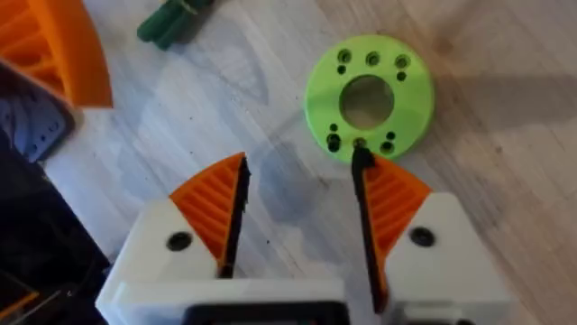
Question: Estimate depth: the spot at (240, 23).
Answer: 26.8 centimeters

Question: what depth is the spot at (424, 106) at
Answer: 22.8 centimeters

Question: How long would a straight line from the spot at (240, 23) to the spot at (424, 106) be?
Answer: 15.7 centimeters

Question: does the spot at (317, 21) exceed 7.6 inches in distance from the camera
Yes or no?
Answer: yes

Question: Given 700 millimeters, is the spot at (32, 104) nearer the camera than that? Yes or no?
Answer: yes

